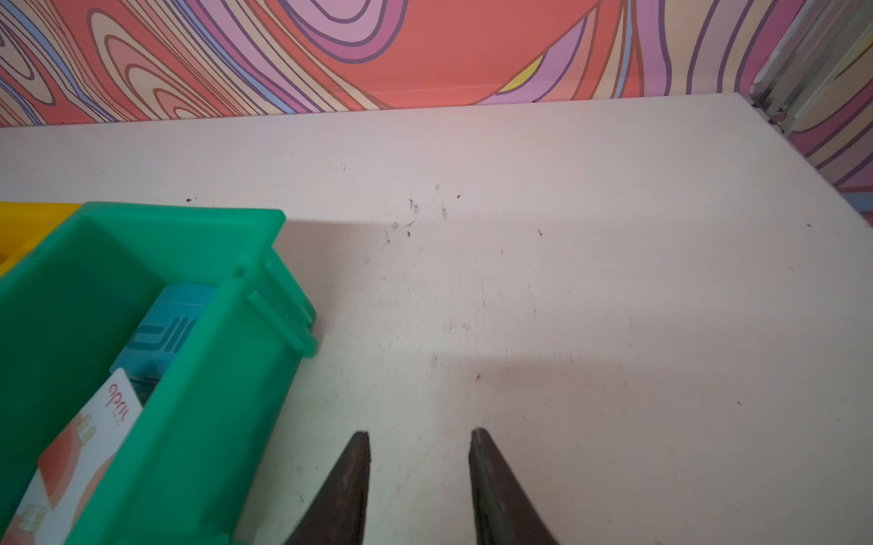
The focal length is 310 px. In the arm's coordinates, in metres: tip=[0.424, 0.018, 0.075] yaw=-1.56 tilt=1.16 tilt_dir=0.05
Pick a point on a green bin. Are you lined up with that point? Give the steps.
Green bin: at (80, 292)
Spot straight below the gripper: (431, 477)
Error right in the image ≈ -0.176 m
Error up in the image ≈ 0.075 m
Image right, in the arm's axes = (cos(yaw), sin(yaw)) = (cos(-1.56), sin(-1.56)) = (0.011, -1.000)
Image up, in the arm's axes = (-sin(yaw), cos(yaw)) = (1.000, 0.011)
Move = error right * image right + error up * image up = -0.176 * (0.011, -1.000) + 0.075 * (1.000, 0.011) = (0.073, 0.177) m
New position = tip + move = (0.424, 0.018) + (0.073, 0.177) = (0.497, 0.195) m
Length of the move = sqrt(0.073^2 + 0.177^2) = 0.191 m
Lined up (within 0.02 m)? 0.191 >= 0.02, so no
